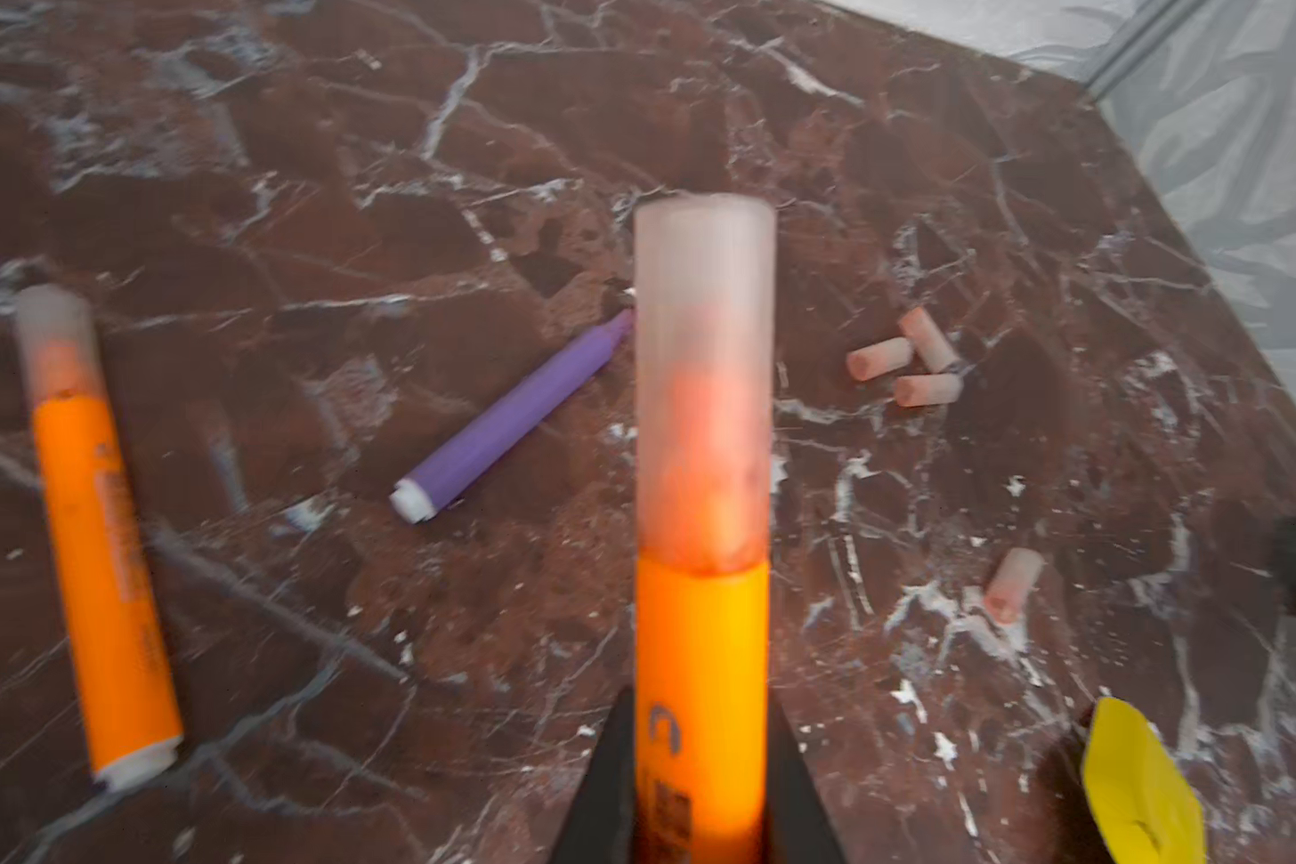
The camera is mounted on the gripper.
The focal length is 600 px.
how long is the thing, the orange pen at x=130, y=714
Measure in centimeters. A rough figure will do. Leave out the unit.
14
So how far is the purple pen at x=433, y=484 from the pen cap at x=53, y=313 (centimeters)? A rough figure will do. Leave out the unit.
12
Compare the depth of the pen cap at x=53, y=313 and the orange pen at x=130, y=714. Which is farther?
pen cap
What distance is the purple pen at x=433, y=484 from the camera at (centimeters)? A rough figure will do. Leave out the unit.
20
